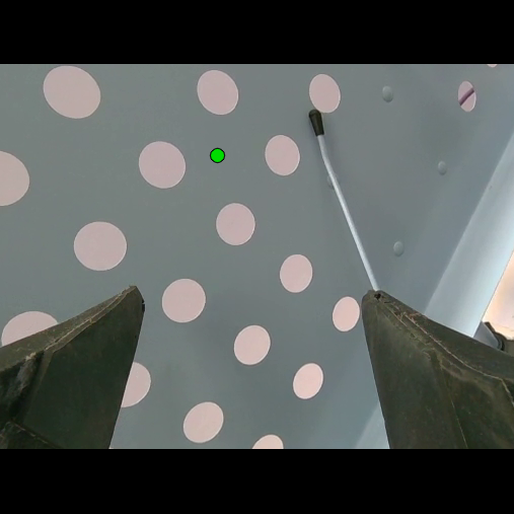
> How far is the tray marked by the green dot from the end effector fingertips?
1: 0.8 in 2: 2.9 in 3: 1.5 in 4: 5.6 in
2
